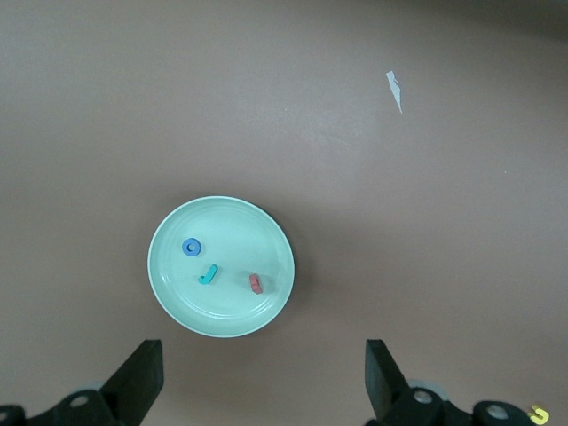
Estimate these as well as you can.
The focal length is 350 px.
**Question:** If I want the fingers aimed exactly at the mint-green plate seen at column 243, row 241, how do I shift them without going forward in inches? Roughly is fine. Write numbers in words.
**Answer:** two inches to the left / zero inches up

